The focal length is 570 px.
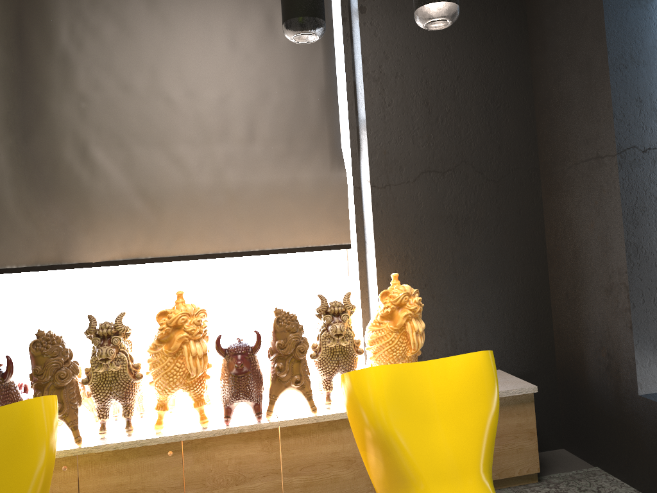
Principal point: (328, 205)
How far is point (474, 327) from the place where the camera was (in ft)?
11.1

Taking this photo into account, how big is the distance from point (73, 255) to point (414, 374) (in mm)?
2024

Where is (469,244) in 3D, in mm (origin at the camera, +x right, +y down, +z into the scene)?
(853, 238, 3422)

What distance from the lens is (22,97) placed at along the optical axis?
10.3 ft

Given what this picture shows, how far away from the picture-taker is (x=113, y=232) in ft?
10.5

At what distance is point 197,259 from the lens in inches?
130

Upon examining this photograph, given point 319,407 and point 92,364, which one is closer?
point 92,364

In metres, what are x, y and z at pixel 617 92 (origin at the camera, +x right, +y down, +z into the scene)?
(1.48, -0.58, 2.91)

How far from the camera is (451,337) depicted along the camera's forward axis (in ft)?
11.0

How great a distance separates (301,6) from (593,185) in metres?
2.19

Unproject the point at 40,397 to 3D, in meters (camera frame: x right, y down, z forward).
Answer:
(-1.03, 0.68, 2.02)

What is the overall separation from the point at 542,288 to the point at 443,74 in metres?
1.45

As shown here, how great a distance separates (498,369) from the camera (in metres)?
3.41

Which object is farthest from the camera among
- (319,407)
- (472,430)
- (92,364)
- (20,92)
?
(20,92)

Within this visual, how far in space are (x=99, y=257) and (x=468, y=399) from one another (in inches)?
83.6

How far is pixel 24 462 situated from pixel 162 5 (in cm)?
250

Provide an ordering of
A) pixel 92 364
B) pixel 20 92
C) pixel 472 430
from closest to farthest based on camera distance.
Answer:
pixel 472 430
pixel 92 364
pixel 20 92

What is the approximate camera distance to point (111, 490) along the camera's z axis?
2563 mm

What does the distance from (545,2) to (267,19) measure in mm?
1676

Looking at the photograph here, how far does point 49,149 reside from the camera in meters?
3.15

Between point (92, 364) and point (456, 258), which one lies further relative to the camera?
point (456, 258)

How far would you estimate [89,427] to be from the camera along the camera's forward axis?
9.14 feet

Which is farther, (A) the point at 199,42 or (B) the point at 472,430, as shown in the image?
(A) the point at 199,42
